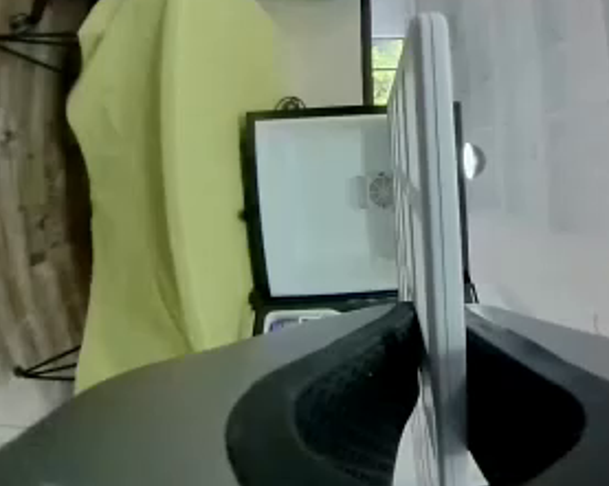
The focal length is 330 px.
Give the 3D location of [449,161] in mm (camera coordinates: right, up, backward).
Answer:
(36, 19, -76)

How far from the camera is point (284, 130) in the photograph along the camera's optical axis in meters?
0.70

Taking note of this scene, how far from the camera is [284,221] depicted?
76.5 centimetres

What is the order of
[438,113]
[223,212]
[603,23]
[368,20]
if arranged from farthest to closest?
[603,23] → [368,20] → [223,212] → [438,113]

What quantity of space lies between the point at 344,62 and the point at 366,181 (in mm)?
537

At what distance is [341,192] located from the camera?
0.72 meters

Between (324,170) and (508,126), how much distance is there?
3509 mm

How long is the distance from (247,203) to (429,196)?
717 millimetres

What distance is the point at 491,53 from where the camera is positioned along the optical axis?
10.047ft

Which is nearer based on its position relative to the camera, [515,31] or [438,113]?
[438,113]

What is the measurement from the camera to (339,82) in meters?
1.01

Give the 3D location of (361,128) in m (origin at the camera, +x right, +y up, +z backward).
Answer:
(0.111, 0.237, -0.667)

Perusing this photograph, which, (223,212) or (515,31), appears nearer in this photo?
(223,212)

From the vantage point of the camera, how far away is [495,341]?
0.263 ft

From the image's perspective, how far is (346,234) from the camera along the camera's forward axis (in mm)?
744

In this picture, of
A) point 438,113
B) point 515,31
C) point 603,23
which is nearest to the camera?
point 438,113

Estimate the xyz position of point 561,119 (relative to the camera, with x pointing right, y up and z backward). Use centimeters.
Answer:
(262.9, 118.4, -256.3)

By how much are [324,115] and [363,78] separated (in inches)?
17.35

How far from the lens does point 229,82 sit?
0.68m

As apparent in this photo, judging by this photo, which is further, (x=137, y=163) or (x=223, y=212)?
(x=223, y=212)

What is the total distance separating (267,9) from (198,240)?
838mm

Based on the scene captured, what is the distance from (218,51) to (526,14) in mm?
3741

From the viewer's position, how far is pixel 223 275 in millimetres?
693
